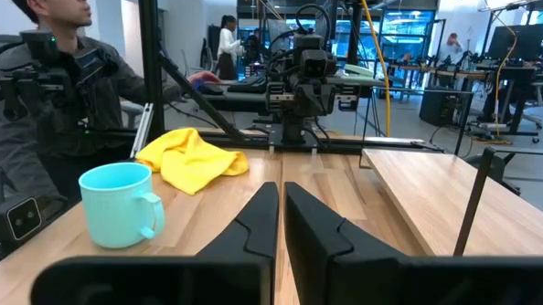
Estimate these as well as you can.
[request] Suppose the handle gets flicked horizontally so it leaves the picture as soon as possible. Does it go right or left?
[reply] Left.
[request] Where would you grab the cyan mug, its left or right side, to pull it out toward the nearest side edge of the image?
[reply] Left.
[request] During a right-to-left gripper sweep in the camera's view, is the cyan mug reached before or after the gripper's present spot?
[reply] After.
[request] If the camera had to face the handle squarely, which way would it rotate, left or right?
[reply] Left.
